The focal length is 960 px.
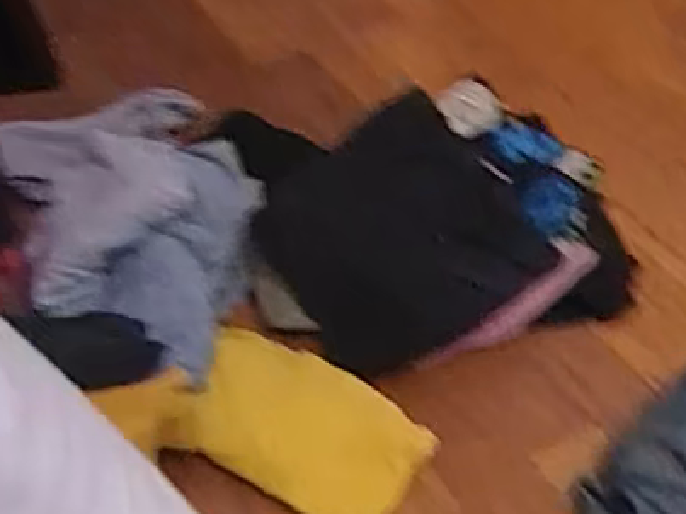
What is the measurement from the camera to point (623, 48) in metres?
1.528

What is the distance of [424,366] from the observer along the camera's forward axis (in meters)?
1.009

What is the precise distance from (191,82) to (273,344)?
57.9 cm

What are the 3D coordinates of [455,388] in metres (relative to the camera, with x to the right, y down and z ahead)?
(0.117, 0.138, 0.996)

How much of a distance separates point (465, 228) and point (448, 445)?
0.772 ft

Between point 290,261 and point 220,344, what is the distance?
0.383ft

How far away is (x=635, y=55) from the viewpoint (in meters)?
1.514

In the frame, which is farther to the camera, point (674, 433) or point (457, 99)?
point (457, 99)

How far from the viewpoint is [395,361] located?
39.83 inches

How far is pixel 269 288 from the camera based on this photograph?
1039 mm

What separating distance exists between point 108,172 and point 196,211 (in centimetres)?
11.3

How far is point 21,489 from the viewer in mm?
226

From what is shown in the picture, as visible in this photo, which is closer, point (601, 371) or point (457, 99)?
point (601, 371)

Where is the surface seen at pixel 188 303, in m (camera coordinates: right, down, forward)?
(-0.166, 0.050, 1.030)

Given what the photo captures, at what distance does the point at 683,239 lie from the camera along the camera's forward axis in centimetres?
133.5

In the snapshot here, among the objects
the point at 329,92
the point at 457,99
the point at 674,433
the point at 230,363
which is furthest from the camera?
the point at 329,92

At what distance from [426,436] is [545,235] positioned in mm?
252

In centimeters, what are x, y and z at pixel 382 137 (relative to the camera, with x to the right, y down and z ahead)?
(4.4, -13.6, 108.4)

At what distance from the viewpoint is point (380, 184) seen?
1064 millimetres

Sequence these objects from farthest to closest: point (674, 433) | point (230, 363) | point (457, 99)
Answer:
point (457, 99)
point (230, 363)
point (674, 433)

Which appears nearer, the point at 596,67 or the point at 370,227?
the point at 370,227

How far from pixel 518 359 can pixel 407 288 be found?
0.466ft

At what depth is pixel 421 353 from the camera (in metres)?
1.013
